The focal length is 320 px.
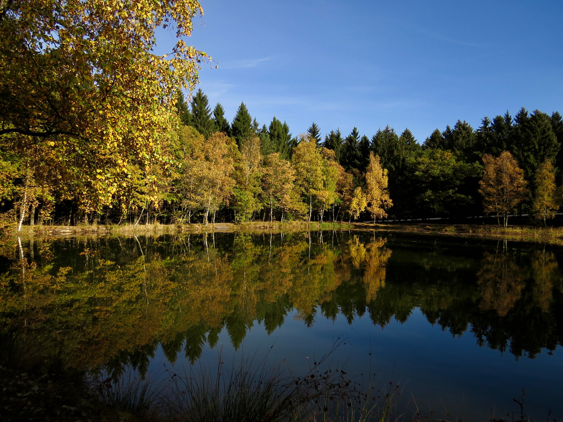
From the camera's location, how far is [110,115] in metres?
7.21

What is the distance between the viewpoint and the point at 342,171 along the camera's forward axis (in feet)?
199

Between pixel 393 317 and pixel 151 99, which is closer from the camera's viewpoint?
pixel 151 99

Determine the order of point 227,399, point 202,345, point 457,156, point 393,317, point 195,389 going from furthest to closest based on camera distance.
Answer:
point 457,156
point 393,317
point 202,345
point 195,389
point 227,399

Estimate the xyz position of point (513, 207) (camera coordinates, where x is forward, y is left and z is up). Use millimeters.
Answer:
(42913, -30744, 420)

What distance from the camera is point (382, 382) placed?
246 inches

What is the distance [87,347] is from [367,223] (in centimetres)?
5625

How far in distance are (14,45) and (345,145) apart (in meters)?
72.2

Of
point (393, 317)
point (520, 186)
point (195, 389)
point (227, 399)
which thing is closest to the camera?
point (227, 399)

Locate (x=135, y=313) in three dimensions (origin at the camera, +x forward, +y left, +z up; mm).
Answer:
(9376, 4253, -2981)

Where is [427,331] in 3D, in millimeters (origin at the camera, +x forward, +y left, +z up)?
(9081, -4115, -3397)

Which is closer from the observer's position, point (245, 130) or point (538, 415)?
point (538, 415)

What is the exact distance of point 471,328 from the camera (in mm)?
9231

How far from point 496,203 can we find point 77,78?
48.5 m

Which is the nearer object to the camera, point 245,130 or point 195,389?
point 195,389

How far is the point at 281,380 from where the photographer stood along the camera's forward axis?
550 centimetres

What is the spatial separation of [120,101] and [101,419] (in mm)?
6365

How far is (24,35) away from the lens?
6.32 metres

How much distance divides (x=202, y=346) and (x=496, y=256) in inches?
896

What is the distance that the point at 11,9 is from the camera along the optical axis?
7331mm

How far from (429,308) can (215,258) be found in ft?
40.6

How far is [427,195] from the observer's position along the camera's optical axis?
5469 centimetres

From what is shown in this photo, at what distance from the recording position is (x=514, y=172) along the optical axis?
42322 mm
